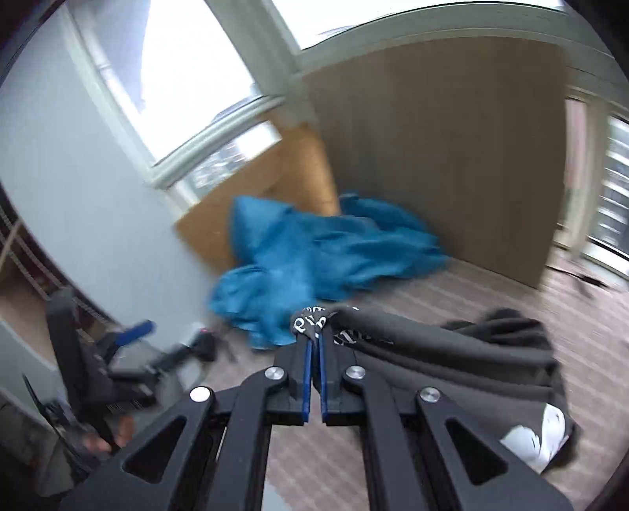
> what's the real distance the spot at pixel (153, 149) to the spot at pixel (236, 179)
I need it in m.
My estimate is 0.234 meters.
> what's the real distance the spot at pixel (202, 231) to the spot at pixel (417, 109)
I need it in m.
My estimate is 0.509 meters.
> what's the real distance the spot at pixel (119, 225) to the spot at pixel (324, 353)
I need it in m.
My estimate is 0.552 meters.
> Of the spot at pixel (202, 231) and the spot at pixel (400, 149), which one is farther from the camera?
The spot at pixel (202, 231), I'd say.
